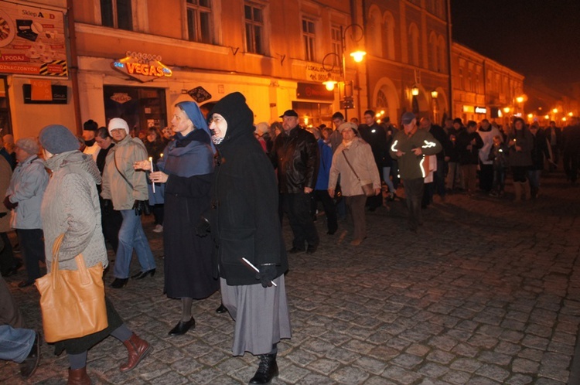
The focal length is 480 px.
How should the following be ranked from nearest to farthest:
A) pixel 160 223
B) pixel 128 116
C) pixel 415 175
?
1. pixel 415 175
2. pixel 160 223
3. pixel 128 116

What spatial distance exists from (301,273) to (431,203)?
6245mm

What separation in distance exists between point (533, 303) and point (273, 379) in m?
2.90

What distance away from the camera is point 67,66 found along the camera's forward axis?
474 inches

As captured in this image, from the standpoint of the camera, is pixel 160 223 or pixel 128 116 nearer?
pixel 160 223

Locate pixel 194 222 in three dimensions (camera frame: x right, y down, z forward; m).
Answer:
(-0.83, 0.26, 4.23)

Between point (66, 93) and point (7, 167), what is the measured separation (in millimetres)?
5571

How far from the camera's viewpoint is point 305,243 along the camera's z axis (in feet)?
25.1

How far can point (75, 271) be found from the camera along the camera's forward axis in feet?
10.8

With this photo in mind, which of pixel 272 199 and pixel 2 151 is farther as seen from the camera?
pixel 2 151

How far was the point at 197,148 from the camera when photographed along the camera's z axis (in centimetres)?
425

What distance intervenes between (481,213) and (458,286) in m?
5.00

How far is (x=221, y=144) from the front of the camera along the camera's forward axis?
3377 millimetres

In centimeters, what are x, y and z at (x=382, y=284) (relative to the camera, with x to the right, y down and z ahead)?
(107, 107, 559)

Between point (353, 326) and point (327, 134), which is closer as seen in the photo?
point (353, 326)

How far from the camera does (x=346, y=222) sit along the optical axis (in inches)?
379

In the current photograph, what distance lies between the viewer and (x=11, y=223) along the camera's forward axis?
6070 millimetres

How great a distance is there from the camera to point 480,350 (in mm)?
3867

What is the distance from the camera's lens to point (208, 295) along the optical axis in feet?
14.3

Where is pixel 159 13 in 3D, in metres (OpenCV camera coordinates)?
(-3.81, -5.24, 14.18)

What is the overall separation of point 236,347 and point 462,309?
245cm

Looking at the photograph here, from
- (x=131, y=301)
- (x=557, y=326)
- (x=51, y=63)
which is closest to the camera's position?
(x=557, y=326)

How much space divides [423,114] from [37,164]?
94.6 ft
